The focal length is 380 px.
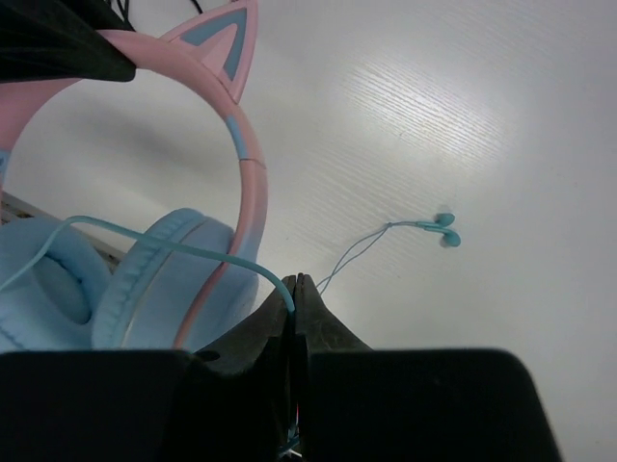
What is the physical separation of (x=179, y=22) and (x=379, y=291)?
0.33 m

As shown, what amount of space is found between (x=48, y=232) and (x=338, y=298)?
0.900 feet

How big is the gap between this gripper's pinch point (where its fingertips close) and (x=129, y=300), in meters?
0.07

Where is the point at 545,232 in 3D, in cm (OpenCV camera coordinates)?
(24.3, -0.2, 39.1)

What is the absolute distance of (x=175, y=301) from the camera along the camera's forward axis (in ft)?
0.53

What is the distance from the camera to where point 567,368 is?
0.41 meters

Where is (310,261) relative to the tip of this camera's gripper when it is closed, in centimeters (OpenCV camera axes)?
(0.6, 0.9, 24.9)

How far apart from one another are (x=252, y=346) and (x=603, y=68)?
45.4 centimetres

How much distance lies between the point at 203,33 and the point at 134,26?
0.23 metres

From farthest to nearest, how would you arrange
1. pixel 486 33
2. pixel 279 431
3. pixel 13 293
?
pixel 486 33, pixel 13 293, pixel 279 431

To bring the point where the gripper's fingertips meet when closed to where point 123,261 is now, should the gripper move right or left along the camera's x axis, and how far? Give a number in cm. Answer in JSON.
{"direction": "left", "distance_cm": 7.7}

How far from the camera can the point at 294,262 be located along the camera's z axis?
0.40 meters

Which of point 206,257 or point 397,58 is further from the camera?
point 397,58

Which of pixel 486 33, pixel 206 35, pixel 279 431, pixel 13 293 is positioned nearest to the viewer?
pixel 279 431

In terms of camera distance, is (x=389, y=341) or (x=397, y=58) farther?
(x=389, y=341)

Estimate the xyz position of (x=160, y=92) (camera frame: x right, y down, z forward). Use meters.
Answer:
(-0.148, -0.140, 0.374)

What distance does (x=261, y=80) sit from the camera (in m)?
0.37

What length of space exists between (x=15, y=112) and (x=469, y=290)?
40.2cm

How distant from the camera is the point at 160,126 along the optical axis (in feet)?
1.24

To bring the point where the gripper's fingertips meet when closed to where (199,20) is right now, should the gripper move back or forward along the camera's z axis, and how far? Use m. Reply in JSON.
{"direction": "forward", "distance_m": 0.040}

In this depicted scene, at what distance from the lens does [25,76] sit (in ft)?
0.60

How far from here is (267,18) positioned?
364 mm

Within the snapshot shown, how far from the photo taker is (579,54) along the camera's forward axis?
366mm

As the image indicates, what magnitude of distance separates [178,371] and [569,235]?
1.495ft

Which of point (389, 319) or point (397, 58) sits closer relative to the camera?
point (397, 58)

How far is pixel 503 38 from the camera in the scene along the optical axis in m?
0.36

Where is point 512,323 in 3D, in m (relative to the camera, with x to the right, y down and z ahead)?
(0.217, 0.097, 0.406)
